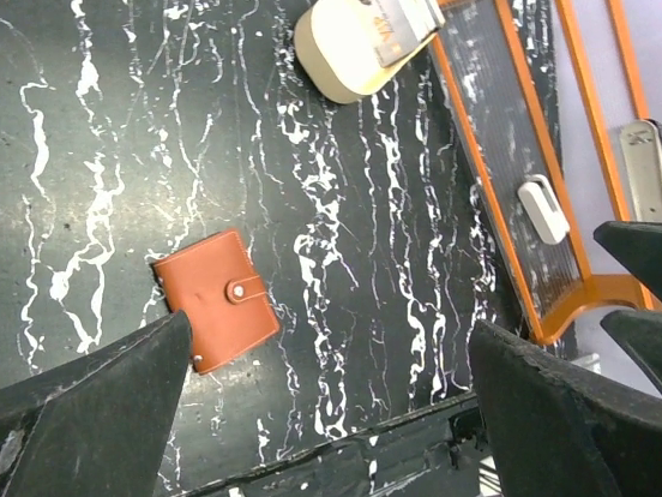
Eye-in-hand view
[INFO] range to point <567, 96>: 0.737 m
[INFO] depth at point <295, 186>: 0.474 m
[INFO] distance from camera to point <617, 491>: 0.069 m
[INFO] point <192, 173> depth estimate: 0.413 m
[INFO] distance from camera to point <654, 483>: 0.061 m
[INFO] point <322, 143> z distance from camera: 0.497 m
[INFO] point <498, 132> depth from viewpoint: 0.676 m
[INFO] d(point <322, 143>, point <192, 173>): 0.147 m
